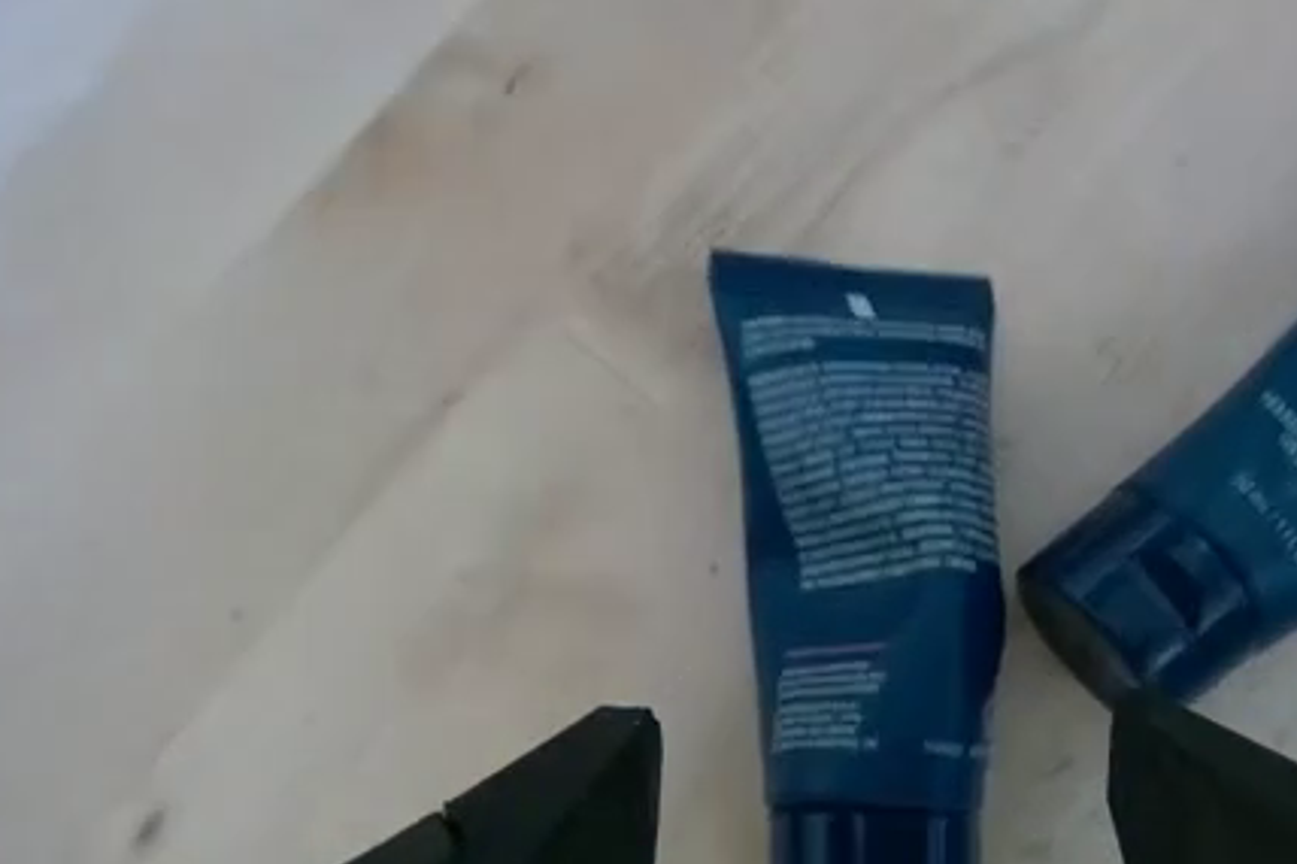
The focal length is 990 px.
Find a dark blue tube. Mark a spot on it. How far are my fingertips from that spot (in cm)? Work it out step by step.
Where the fingertips would meet: at (881, 724), depth ≈ 11.0 cm
Dark blue tube: at (865, 589), depth ≈ 12.9 cm
Forward = object depth - fingertip depth = 12.9 - 11.0 = 1.9 cm
Right of the fingertips ≈ 0.0 cm
Down from the fingertips ≈ -1.4 cm
Total distance = sqrt(forward^2 + right^2 + down^2) = sqrt(1.9^2 + 0.0^2 + (-1.4)^2) = 2.4 cm
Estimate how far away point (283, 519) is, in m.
0.158
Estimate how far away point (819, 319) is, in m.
0.140
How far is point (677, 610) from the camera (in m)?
0.151
